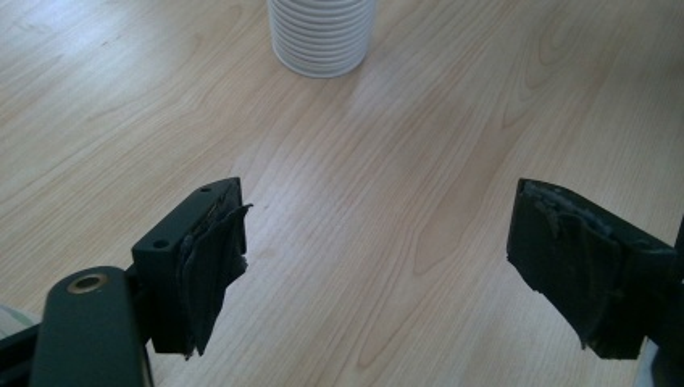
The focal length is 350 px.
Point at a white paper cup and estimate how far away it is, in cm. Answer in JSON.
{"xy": [321, 28], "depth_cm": 21.4}
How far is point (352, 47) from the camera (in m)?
0.237
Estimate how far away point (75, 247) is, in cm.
19.2
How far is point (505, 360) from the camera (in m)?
0.186
